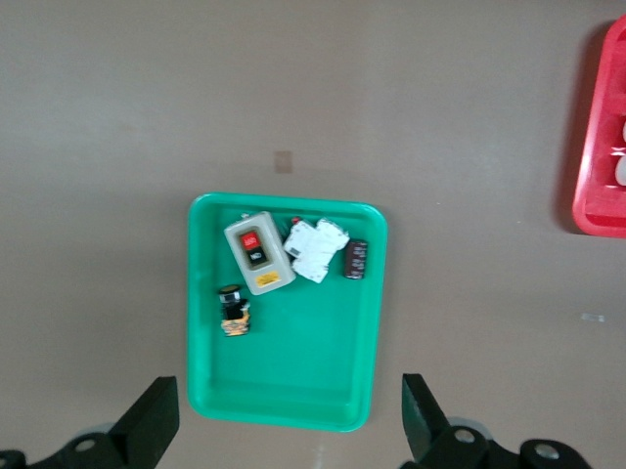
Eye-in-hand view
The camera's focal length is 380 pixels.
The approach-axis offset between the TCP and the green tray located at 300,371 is 38.2 centimeters.
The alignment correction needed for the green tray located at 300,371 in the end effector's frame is 1.3 centimeters left and 16.9 centimeters down.
